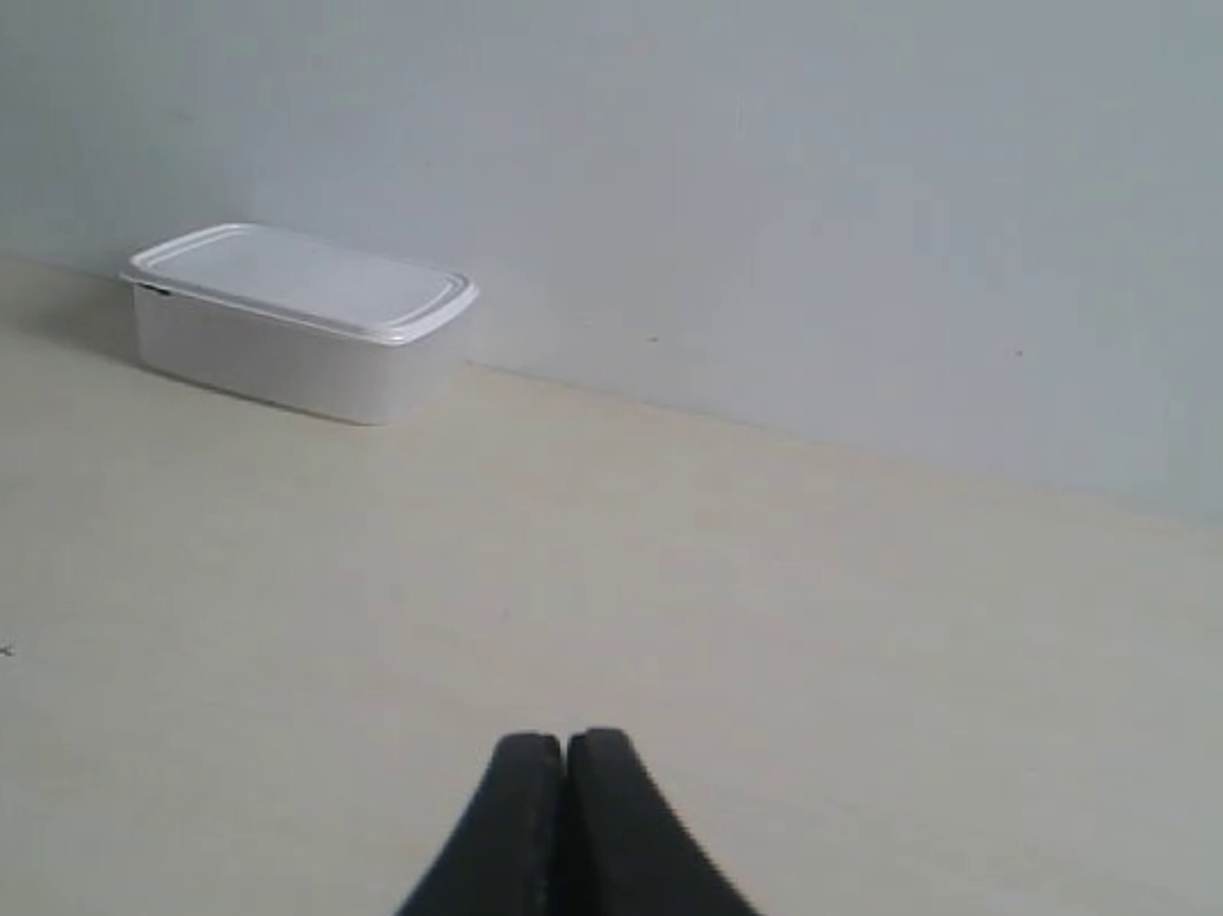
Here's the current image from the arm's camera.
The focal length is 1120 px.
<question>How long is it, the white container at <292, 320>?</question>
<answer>Roughly 19.5 centimeters</answer>
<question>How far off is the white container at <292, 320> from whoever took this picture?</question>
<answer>Roughly 61.6 centimeters</answer>
